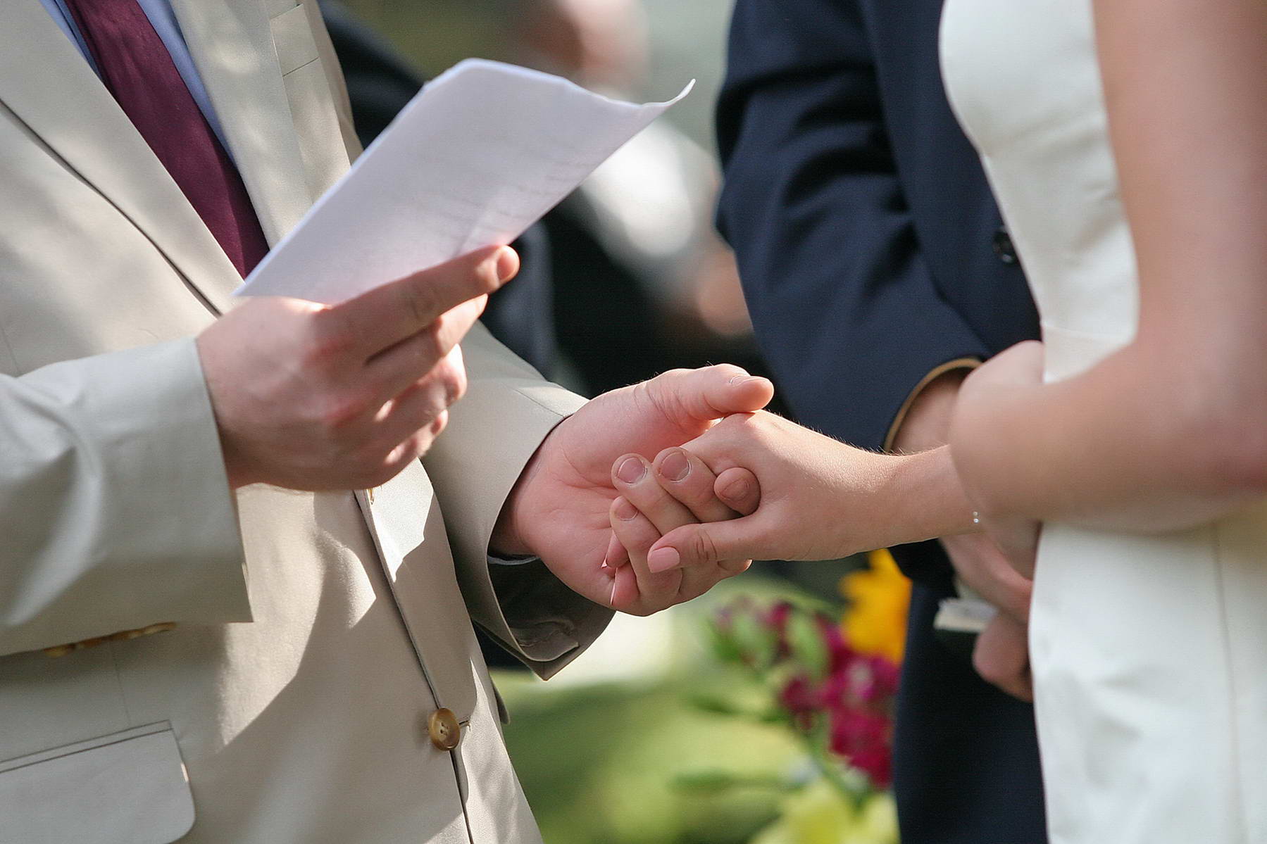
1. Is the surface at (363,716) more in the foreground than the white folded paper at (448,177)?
No.
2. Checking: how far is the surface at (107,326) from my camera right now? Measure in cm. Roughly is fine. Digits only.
84
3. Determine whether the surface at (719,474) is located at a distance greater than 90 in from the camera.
No.
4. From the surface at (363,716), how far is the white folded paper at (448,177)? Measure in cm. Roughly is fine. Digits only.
31
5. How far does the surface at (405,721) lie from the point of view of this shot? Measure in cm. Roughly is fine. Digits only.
91
